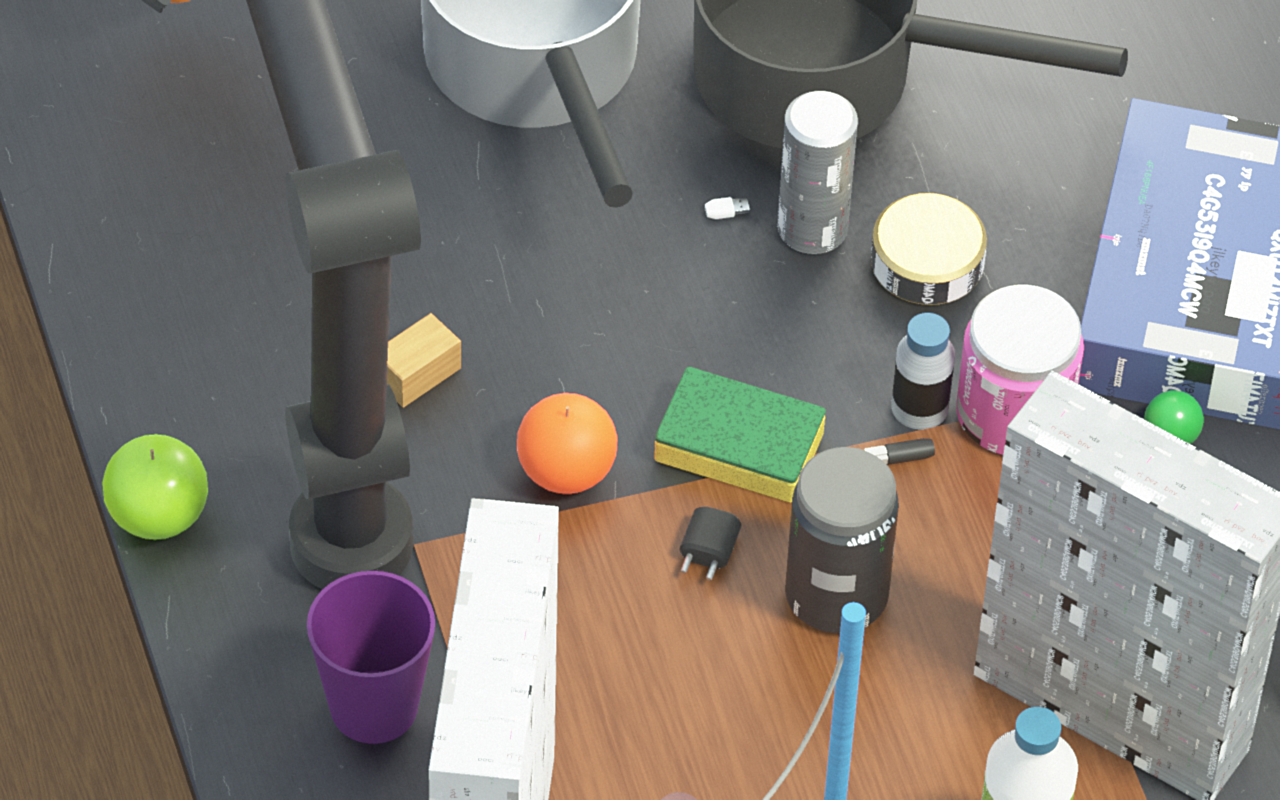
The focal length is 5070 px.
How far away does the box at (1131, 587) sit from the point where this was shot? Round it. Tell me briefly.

Around 3.4 metres.

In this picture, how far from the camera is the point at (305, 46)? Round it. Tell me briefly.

3.4 metres.

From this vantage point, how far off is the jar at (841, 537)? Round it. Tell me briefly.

About 3.5 metres from the camera.

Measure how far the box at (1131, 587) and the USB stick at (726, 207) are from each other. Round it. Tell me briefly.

roughly 0.6 metres

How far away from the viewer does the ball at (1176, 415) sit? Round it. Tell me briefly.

3.7 metres from the camera.

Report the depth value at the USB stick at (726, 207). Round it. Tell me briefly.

About 3.8 metres from the camera.

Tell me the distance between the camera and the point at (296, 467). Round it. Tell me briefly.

That's 3.6 metres.

